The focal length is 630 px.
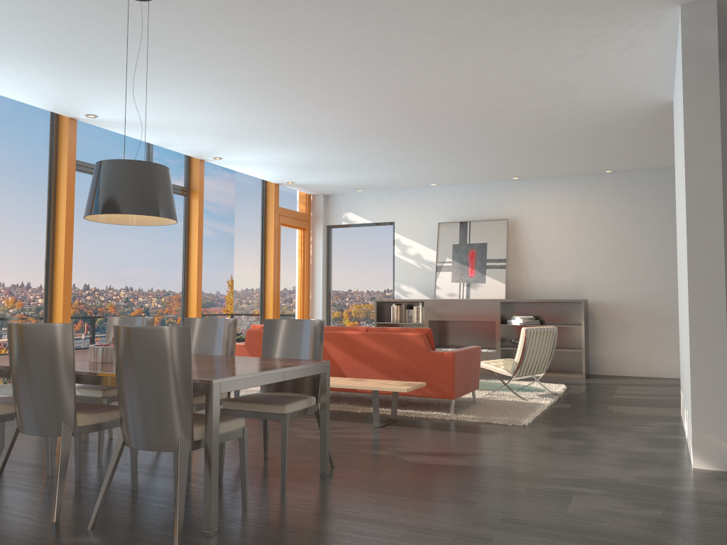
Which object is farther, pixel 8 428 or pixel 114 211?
pixel 8 428

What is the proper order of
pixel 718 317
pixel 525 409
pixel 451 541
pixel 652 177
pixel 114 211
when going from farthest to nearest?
pixel 652 177, pixel 525 409, pixel 718 317, pixel 114 211, pixel 451 541

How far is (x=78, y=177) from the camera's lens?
290 inches

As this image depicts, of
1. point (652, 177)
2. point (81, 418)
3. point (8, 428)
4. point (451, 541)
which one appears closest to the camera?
point (451, 541)

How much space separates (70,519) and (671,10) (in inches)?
194

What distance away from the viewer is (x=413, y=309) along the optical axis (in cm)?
1046

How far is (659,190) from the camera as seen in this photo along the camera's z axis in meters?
9.56

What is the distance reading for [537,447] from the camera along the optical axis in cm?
474

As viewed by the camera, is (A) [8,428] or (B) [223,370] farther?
(A) [8,428]

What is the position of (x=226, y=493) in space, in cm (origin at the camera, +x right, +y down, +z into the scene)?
(-78, 128, 355)

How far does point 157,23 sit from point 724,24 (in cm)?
419

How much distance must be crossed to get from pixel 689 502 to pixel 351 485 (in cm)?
187

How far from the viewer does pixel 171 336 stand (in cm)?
288

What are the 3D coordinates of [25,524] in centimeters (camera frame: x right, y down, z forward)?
(-163, 124, 304)

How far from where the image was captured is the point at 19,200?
668 cm

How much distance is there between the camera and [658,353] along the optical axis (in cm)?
945

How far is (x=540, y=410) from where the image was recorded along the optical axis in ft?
20.6

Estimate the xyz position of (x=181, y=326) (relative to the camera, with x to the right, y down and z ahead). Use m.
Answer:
(-0.84, 0.28, 2.90)

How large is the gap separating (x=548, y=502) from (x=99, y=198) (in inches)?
123

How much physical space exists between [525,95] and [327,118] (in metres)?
2.15

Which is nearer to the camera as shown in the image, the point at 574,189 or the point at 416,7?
the point at 416,7

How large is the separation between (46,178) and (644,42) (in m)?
6.13

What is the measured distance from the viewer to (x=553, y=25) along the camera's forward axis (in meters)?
4.68
